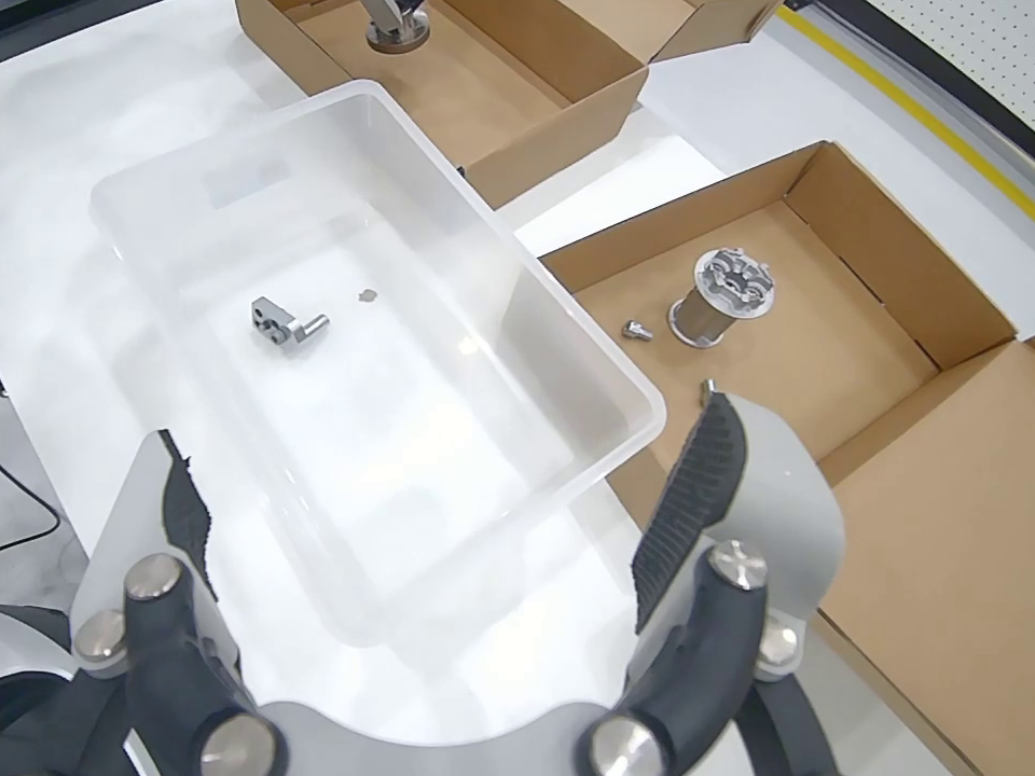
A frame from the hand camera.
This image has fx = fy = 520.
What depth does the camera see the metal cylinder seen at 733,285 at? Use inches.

13.7 in

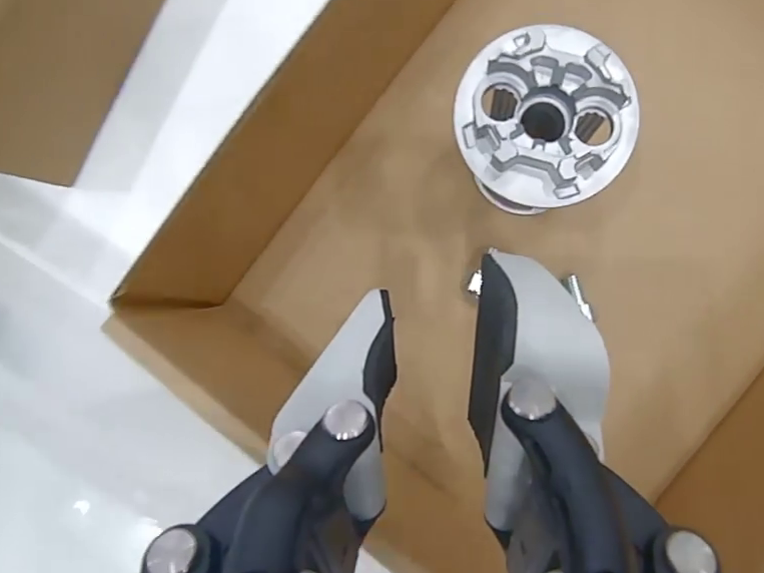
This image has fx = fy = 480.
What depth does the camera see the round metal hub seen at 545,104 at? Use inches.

6.0 in

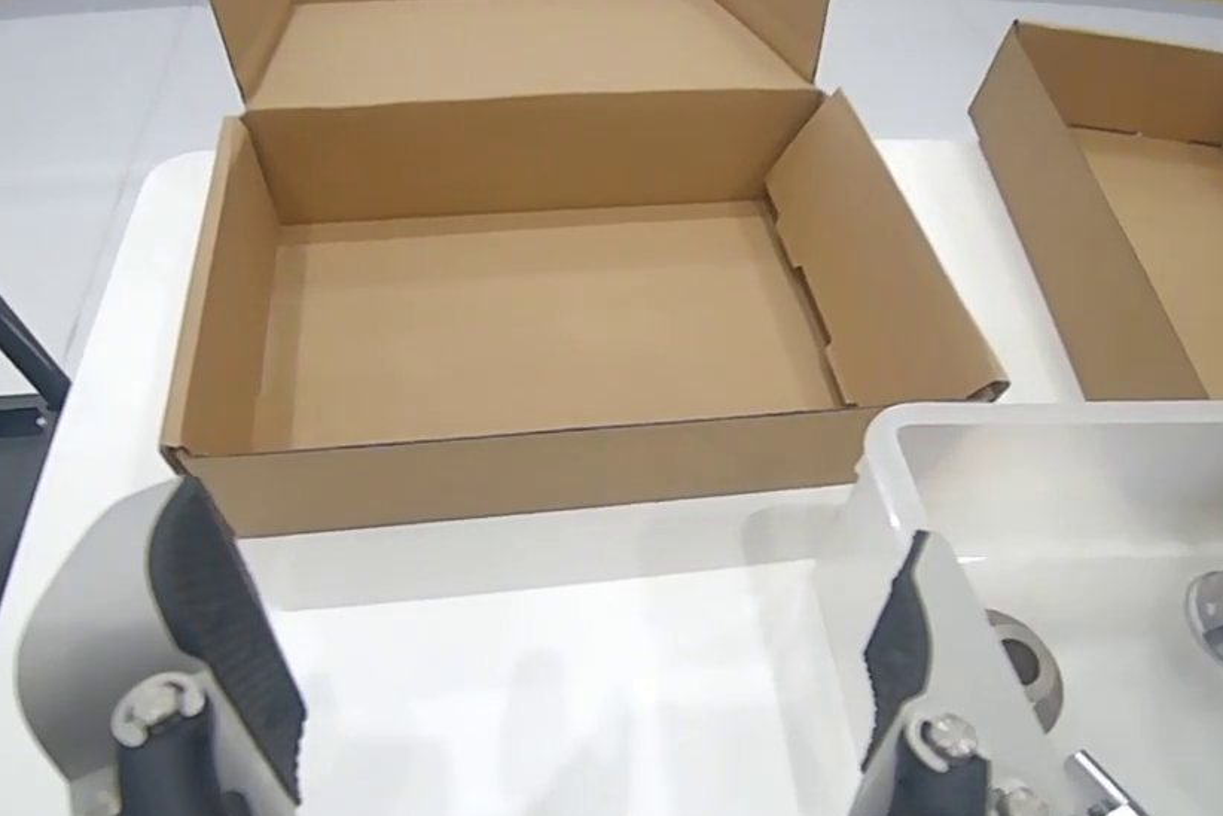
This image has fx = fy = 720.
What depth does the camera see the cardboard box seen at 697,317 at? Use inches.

14.9 in

